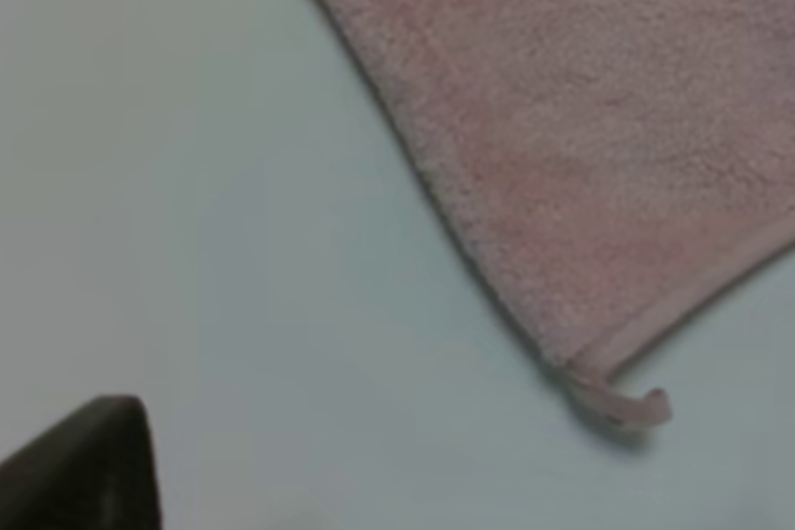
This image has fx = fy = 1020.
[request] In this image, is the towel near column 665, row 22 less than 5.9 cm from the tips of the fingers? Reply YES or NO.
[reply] NO
